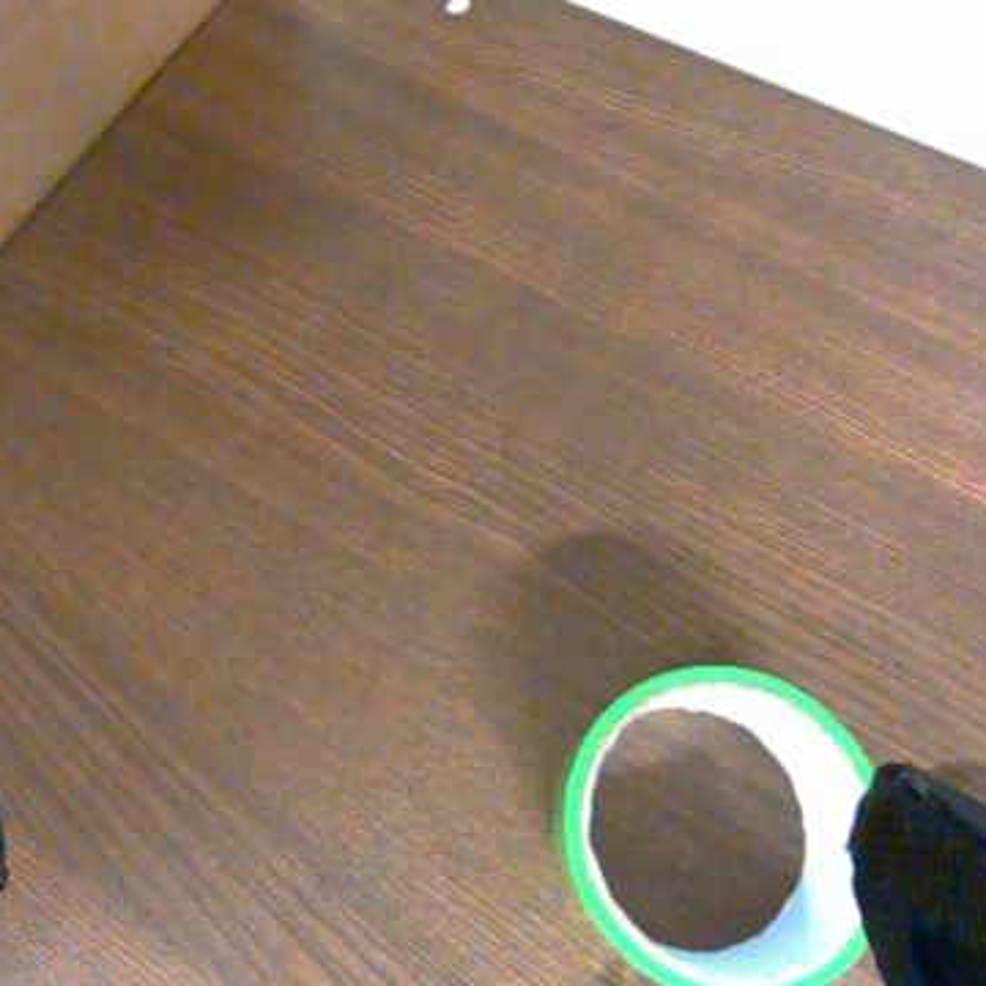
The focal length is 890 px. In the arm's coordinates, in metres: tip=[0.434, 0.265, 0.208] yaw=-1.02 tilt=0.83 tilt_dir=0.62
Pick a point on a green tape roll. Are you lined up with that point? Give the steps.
Green tape roll: pixel (820, 825)
Where the gripper would land if it went straight down: (474, 830)
Offset right in the image ≈ 0.112 m
Offset up in the image ≈ 0.002 m
Image right, in the arm's axes = (cos(yaw), sin(yaw)) = (cos(-1.02), sin(-1.02)) = (0.523, -0.852)
Image up, in the arm's axes = (-sin(yaw), cos(yaw)) = (0.852, 0.523)
Move = offset right · image right + offset up · image up = 0.112 · (0.523, -0.852) + 0.002 · (0.852, 0.523) = (0.060, -0.094) m
Goal = tip + move = (0.434, 0.265) + (0.060, -0.094) = (0.494, 0.171) m
Length of the move = √(0.060² + (-0.094)²) = 0.112 m
Lined up (within 0.02 m)? 0.112 ≥ 0.02, so no
